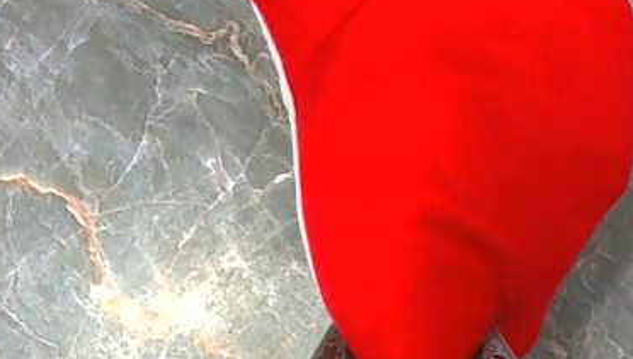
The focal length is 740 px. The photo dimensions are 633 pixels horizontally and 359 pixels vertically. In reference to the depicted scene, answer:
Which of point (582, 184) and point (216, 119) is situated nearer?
point (582, 184)

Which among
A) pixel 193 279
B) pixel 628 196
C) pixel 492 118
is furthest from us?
pixel 193 279

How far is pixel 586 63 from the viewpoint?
0.129 metres

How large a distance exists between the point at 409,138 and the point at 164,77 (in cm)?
12.3

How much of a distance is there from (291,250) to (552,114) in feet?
0.313

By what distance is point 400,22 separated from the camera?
12.3 centimetres

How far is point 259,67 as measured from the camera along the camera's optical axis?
0.219 meters

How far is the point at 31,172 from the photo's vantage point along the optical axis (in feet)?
0.744

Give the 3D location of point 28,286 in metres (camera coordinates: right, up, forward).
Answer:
(-0.080, -0.031, 0.218)

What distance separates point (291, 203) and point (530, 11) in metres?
0.100

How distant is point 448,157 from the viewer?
118 millimetres

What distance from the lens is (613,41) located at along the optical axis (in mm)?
132

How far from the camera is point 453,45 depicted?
12.2 centimetres

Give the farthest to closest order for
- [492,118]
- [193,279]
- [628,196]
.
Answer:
[193,279] > [628,196] > [492,118]

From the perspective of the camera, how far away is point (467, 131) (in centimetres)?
12.0

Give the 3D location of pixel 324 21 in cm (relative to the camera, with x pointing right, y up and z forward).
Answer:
(0.2, 2.7, 13.2)

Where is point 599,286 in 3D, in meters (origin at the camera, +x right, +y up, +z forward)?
(0.074, -0.028, 0.183)

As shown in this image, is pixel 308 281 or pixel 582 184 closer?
pixel 582 184

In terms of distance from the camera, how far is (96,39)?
232 mm

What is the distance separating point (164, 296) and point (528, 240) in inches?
4.53

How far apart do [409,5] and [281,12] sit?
0.026 m

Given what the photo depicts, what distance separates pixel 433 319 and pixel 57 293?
0.452 ft

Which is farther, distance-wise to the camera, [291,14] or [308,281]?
[308,281]
